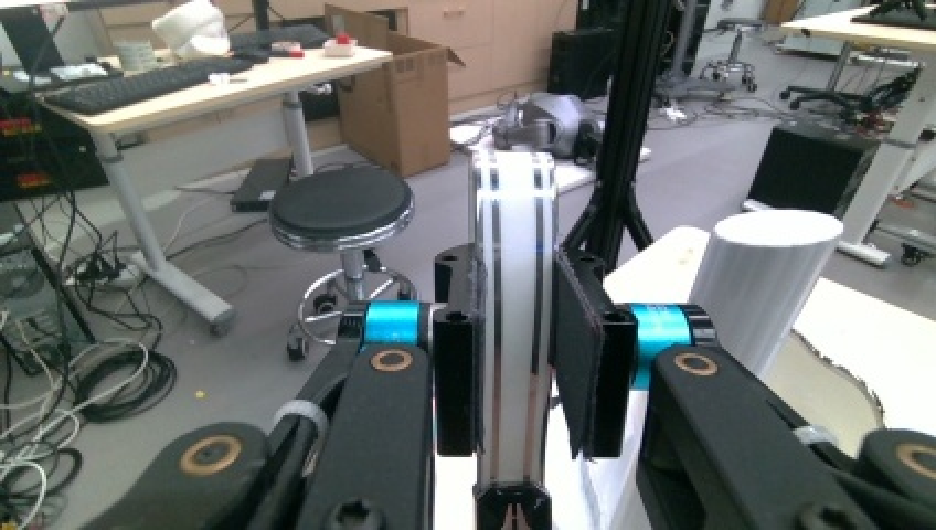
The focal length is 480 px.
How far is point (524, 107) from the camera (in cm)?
230.1
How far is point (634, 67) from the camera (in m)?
1.149
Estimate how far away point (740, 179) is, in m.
2.175
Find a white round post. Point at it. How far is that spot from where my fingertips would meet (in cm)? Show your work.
Where the fingertips would meet: pixel (508, 296), depth: about 11.4 cm
White round post: pixel (762, 288), depth: about 8.9 cm
Forward = object depth - fingertip depth = 8.9 - 11.4 = -2.5 cm
Right of the fingertips: about 4.5 cm
Down from the fingertips: about -0.3 cm
Total distance = sqrt(forward^2 + right^2 + down^2) = sqrt((-2.5)^2 + 4.5^2 + (-0.3)^2) = 5.2 cm
